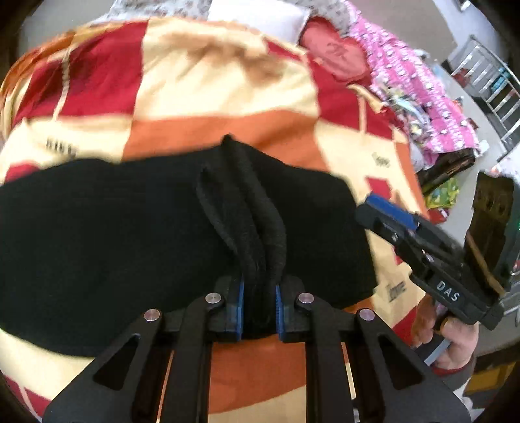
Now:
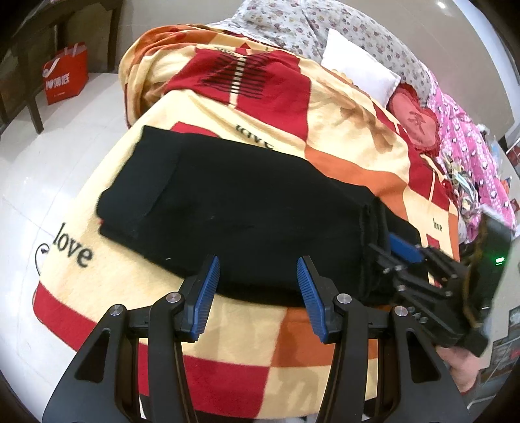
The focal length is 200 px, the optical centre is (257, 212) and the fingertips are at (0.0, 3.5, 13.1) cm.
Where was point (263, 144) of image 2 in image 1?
[66, 150]
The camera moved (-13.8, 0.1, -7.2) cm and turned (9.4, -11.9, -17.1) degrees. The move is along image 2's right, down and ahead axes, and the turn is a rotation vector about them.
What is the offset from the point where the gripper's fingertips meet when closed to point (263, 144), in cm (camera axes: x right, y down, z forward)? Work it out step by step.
In image 1: (66, 150)
Lens distortion: too large to triangulate
Depth ~ 23.6 cm
Right of the camera ~ 0.8 cm
Down from the camera ~ -8.3 cm
From the fingertips = (right, down, depth) - fingertips = (0.8, -8.3, 23.6) - (0.0, 3.5, 13.1) = (0.8, -11.8, 10.5) cm
Would closing now pinch that exact spot? no
